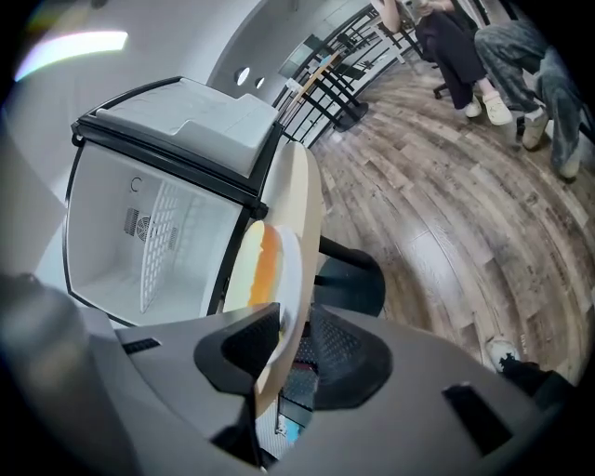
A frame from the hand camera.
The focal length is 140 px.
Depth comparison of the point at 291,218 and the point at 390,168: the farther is the point at 390,168.
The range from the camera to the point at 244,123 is 0.223 meters.
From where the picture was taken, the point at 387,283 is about 0.681 meters away.
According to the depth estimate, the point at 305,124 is 2.099 meters from the camera.
